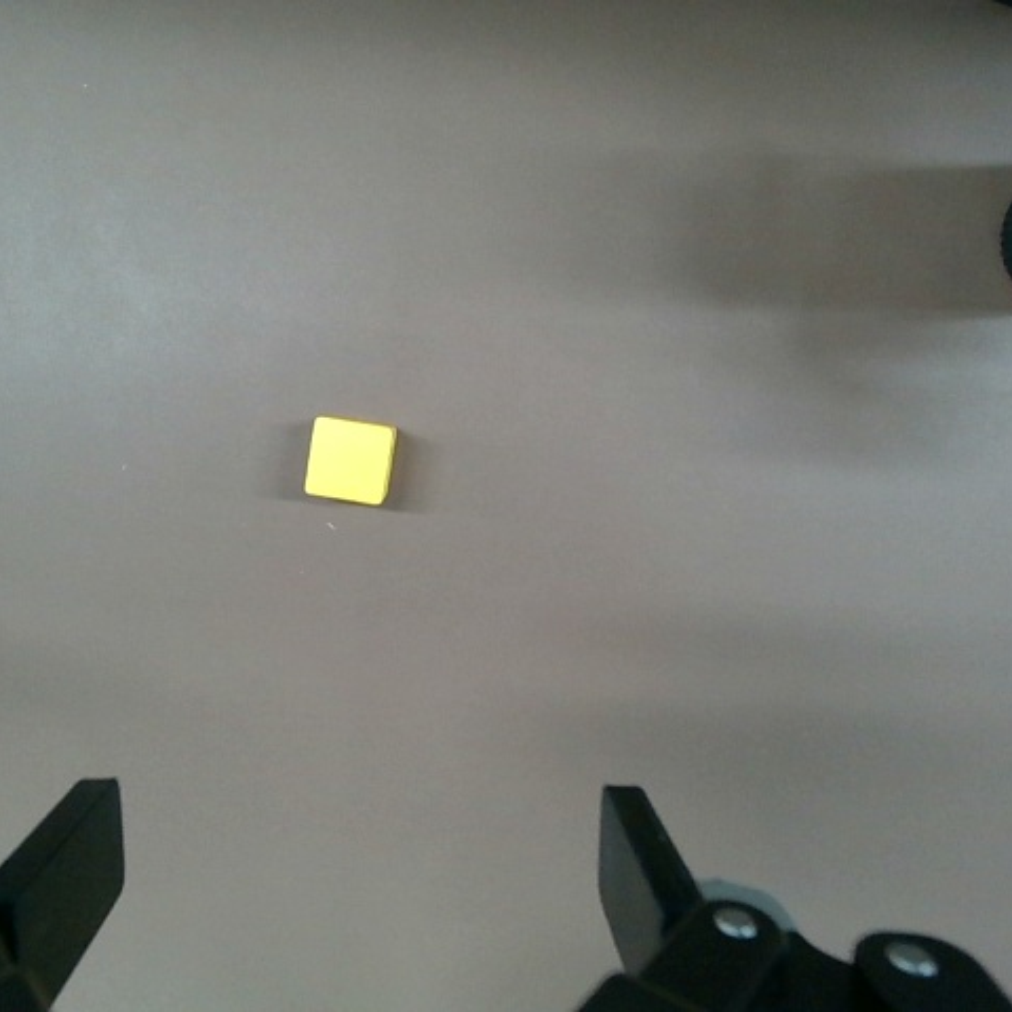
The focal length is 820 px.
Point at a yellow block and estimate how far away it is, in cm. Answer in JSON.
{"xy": [348, 464], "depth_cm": 51.5}
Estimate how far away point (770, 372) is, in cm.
55.1
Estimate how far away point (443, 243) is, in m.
0.546
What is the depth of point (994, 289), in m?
0.541
